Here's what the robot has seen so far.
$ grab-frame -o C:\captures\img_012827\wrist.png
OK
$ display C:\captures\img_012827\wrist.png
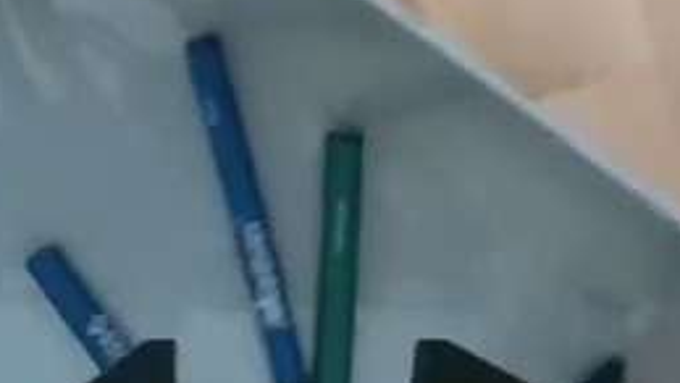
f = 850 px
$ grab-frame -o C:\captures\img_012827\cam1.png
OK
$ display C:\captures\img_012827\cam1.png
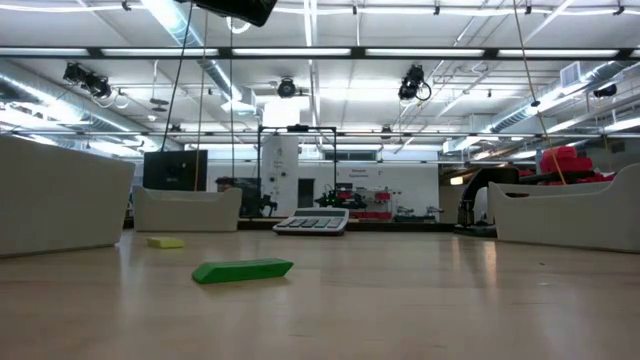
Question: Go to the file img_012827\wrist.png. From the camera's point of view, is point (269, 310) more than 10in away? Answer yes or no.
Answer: no

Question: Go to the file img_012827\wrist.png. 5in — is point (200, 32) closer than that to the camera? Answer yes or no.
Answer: no

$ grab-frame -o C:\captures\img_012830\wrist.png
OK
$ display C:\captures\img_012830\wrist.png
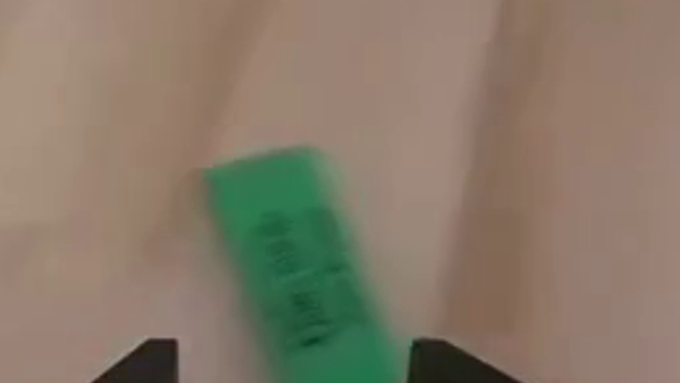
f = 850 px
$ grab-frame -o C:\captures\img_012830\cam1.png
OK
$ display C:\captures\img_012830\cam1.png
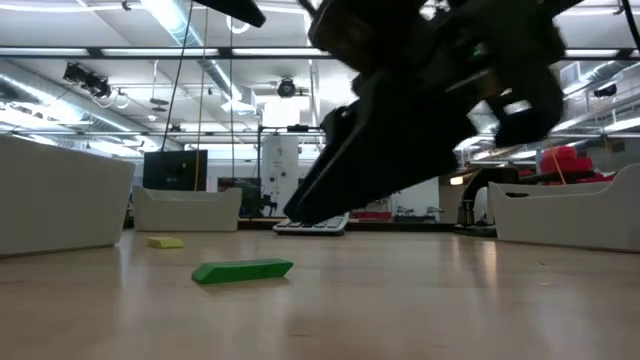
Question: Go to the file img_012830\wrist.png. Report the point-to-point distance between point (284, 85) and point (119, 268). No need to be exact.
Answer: roughly 2in

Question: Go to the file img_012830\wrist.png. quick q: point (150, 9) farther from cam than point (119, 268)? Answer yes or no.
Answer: yes

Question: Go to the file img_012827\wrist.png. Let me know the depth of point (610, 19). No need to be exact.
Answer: roughly 7in

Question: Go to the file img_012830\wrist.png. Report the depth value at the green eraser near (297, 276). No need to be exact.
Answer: roughly 6in

